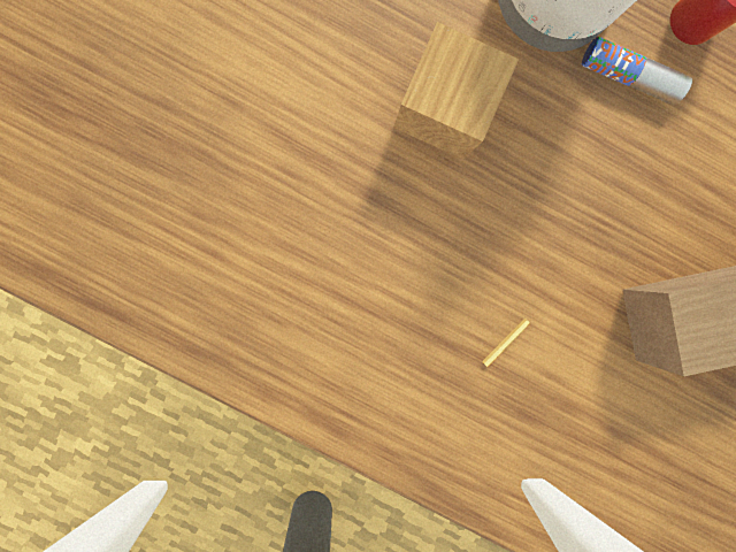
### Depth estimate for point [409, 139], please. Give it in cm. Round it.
In this image, the depth of point [409, 139] is roughly 26 cm.

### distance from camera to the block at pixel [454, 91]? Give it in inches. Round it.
The distance between the lens and the block at pixel [454, 91] is 9 in.

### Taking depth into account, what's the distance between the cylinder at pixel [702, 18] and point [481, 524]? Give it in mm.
The segment joining the cylinder at pixel [702, 18] and point [481, 524] has a length of 265 mm.

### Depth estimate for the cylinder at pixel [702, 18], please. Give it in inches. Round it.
Measured from the camera, the cylinder at pixel [702, 18] is 10 in away.

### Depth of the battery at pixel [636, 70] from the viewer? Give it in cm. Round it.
The z-distance from the camera to the battery at pixel [636, 70] is 25 cm.

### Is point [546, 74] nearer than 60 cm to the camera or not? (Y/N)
Y.

